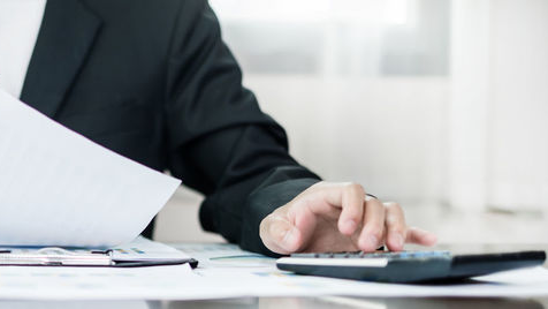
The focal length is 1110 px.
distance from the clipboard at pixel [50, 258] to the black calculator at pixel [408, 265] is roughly 26.7 cm
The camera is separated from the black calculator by 76.7 cm.
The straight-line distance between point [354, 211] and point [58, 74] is 47.2 cm.
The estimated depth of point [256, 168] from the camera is 120.7 cm.
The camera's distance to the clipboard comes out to 84.8 cm.
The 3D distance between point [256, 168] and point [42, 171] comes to 40.2 cm.
